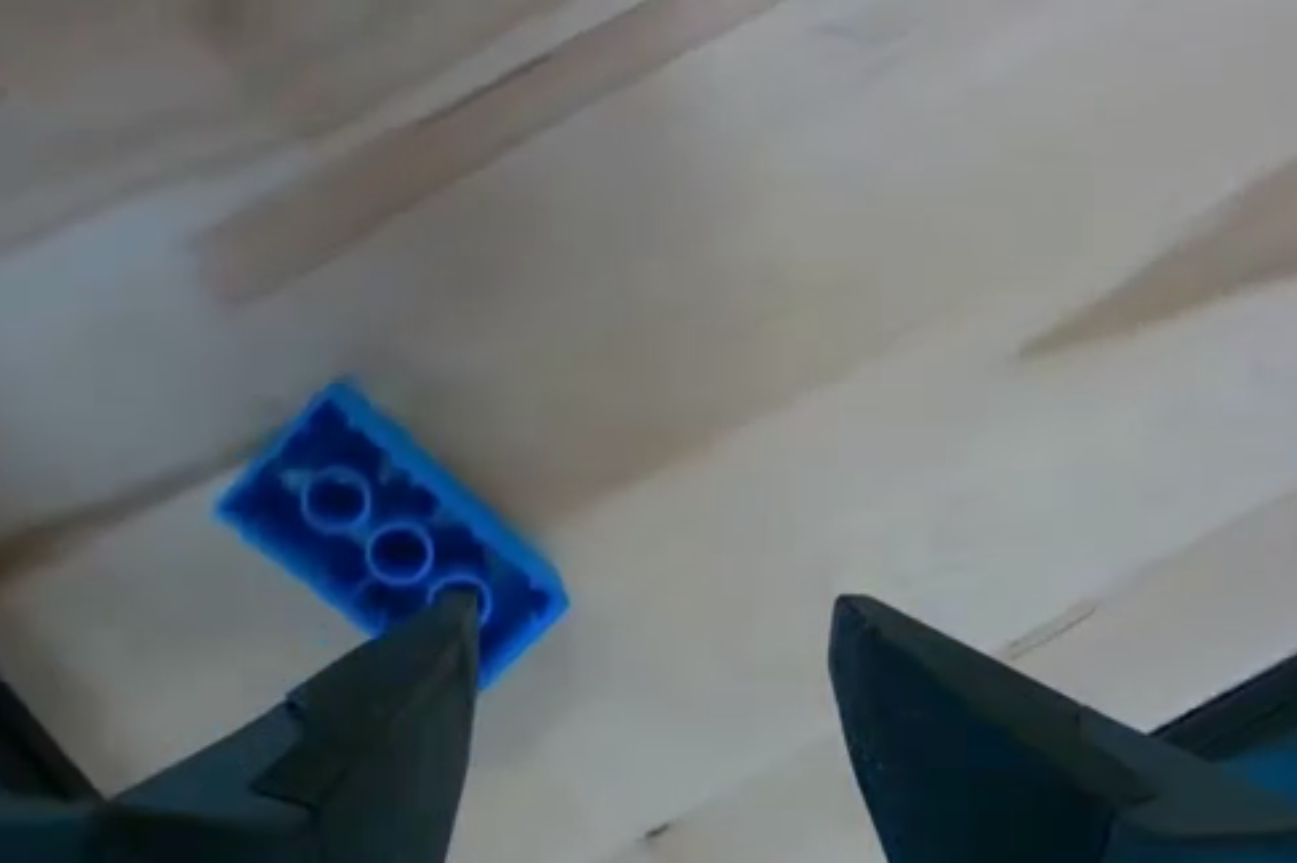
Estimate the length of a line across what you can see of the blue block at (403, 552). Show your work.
Physical span ≈ 6.4 cm
Edges: (275, 442), (520, 652)
Apparent span = √((520 − 275)² + (652 − 442)²) = 323 px
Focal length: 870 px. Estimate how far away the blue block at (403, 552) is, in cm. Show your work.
Distance from the camera = focal length × physical span ÷ apparent span = 870 × 6.4 ÷ 323 = 17.2 cm
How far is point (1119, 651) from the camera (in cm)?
23.1
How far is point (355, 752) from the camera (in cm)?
6.7
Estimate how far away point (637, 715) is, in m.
0.21
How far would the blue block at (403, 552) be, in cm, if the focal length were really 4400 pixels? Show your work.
Distance from the camera = focal length × physical span ÷ apparent span = 4400 × 6.4 ÷ 323 = 87.2 cm
